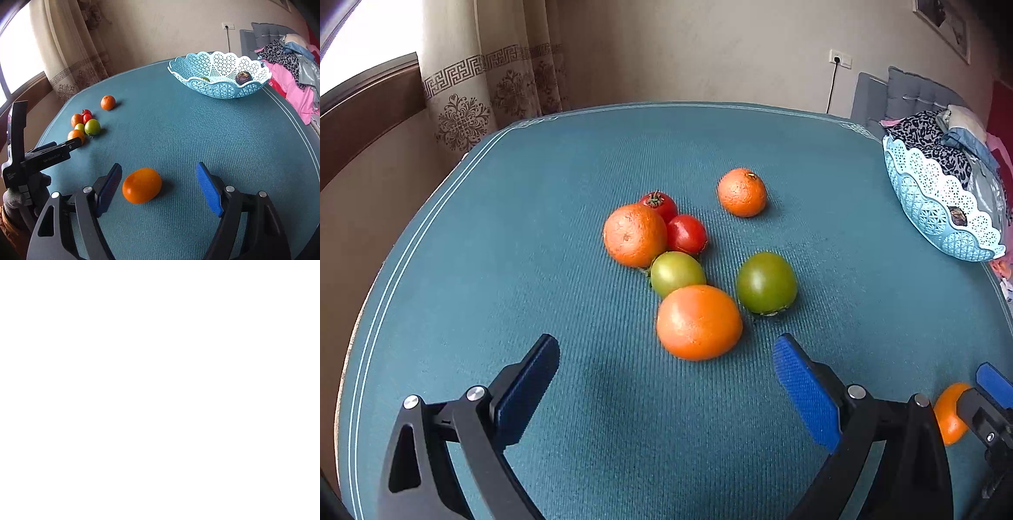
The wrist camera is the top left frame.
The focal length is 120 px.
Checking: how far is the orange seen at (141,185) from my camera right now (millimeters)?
About 109 mm.
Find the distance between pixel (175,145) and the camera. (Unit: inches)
About 6.6 in.
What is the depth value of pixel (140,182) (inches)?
About 4.3 in.
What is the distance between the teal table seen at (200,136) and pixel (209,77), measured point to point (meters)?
About 0.185 m.
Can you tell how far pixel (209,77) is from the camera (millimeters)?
About 265 mm.
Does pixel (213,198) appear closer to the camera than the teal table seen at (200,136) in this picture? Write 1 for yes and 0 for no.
1
